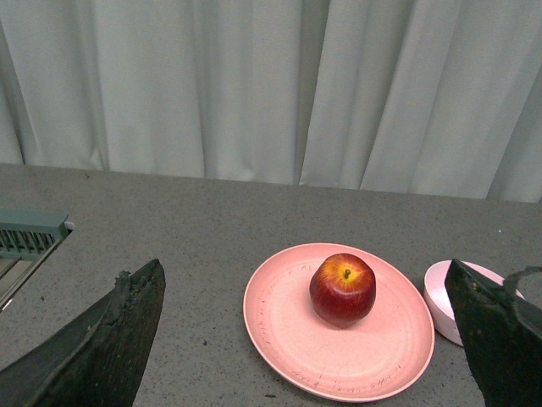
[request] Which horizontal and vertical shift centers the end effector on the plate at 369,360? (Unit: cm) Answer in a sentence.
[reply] Translate 10 centimeters right and 27 centimeters down.
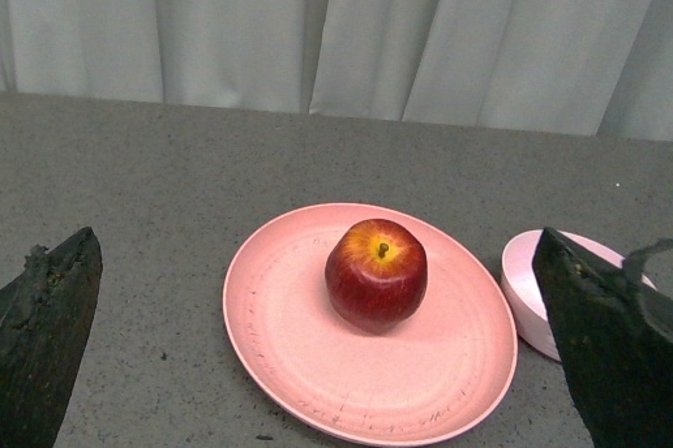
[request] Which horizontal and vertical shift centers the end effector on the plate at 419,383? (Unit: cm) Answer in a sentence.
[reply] Translate 10 centimeters right and 27 centimeters down.
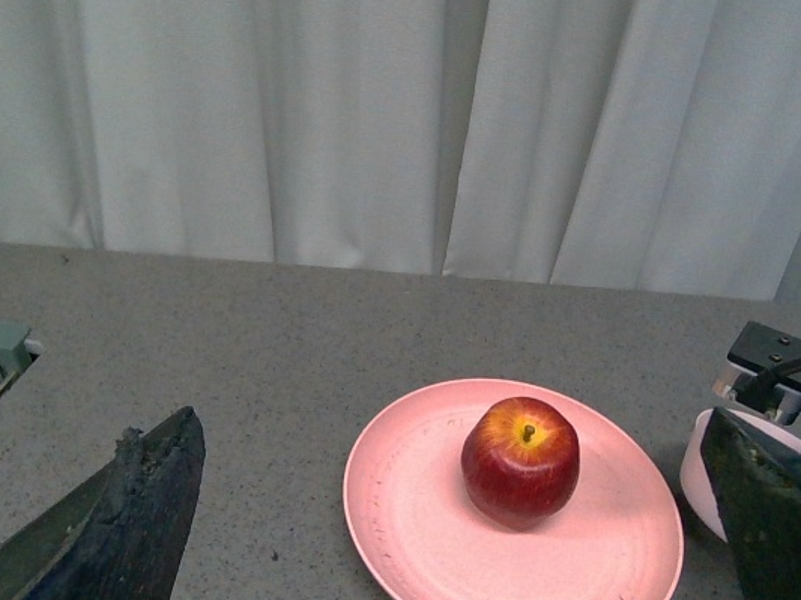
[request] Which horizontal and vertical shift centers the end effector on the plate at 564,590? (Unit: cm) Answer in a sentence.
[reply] Translate 10 centimeters right and 27 centimeters down.
